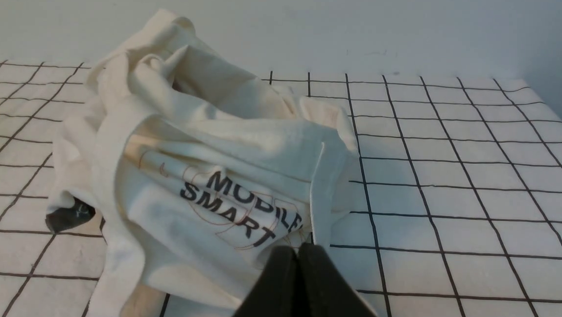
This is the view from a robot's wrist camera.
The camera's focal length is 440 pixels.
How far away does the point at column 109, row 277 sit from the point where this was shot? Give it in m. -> The estimated depth of the point at column 109, row 277 from the camera is 0.247 metres.
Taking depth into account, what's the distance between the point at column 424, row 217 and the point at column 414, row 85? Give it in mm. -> The point at column 424, row 217 and the point at column 414, row 85 sit about 262 millimetres from each other.
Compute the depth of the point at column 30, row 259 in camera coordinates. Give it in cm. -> The point at column 30, row 259 sits 31.3 centimetres from the camera.
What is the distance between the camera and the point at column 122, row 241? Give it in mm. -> The point at column 122, row 241 sits 245 millimetres from the camera.
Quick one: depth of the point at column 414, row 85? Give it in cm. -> From the lens, the point at column 414, row 85 is about 58.9 centimetres away.
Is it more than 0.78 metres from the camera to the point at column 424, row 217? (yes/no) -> No
